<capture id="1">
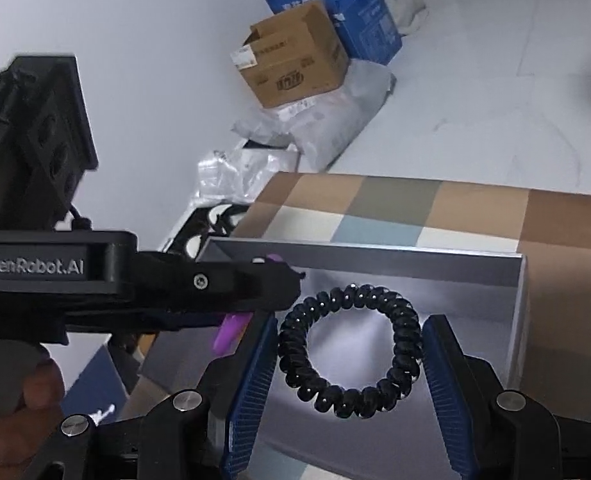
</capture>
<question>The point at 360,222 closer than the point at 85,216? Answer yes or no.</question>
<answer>Yes</answer>
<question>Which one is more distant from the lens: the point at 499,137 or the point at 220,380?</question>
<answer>The point at 499,137</answer>
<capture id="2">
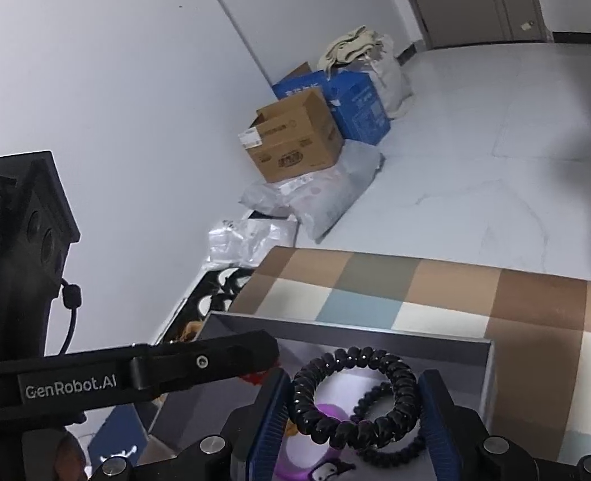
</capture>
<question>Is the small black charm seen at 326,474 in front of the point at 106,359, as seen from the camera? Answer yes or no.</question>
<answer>No</answer>
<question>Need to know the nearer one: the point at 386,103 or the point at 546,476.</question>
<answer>The point at 546,476</answer>
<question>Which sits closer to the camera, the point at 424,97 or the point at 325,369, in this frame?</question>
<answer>The point at 325,369</answer>
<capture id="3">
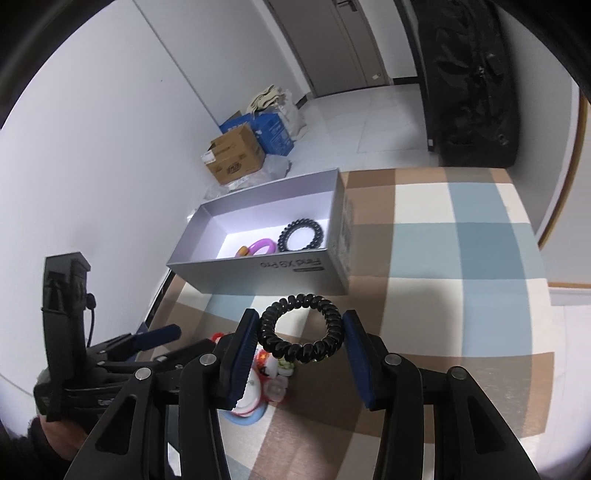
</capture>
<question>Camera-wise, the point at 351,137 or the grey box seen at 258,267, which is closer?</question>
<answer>The grey box seen at 258,267</answer>
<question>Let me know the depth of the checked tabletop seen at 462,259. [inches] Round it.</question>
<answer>6 in</answer>
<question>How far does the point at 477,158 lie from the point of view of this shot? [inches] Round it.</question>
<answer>12 in</answer>
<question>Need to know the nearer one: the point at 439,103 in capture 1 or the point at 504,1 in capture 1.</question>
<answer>The point at 439,103 in capture 1</answer>
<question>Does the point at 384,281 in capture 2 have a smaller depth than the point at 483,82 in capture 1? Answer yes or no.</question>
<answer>Yes</answer>
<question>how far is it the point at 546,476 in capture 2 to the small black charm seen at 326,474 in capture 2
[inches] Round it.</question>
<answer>5 in</answer>
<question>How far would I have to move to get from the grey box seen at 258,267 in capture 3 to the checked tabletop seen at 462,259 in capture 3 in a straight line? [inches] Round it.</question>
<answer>7 in</answer>
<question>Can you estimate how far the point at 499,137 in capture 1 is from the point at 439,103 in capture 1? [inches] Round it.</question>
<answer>9 in</answer>
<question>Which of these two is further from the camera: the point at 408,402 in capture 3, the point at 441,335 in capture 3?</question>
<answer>The point at 441,335 in capture 3</answer>
